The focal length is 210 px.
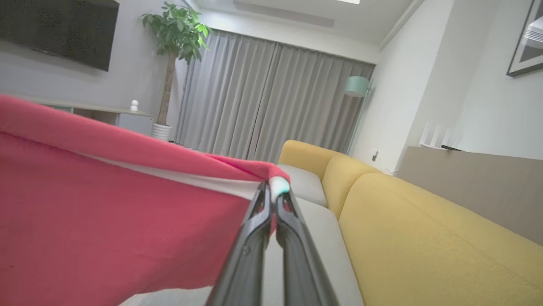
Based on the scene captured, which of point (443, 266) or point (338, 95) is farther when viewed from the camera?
point (338, 95)

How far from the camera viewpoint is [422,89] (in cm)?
138.4

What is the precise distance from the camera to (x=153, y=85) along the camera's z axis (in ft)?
9.53

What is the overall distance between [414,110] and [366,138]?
38.82 inches

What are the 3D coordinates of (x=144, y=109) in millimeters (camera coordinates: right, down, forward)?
(-1767, -831, 2866)

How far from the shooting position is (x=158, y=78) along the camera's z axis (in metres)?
2.95

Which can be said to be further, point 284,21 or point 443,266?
point 284,21

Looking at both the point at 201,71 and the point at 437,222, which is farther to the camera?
the point at 201,71

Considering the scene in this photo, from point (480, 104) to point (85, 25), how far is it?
3.14 meters

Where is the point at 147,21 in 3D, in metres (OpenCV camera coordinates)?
(-1.507, -1.802, 2.463)

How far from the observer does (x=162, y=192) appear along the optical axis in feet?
0.51

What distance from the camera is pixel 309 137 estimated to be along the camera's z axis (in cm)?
332.9

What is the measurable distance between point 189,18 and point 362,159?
2.81 metres

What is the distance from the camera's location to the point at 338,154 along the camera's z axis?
2378 mm

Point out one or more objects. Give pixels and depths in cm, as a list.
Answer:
- yellow sofa (424, 238): 52.6 cm
- garment (105, 212): 14.7 cm

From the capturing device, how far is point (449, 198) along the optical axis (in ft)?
2.92

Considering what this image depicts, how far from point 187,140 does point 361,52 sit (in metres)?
3.08

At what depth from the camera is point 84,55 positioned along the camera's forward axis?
189.3 cm
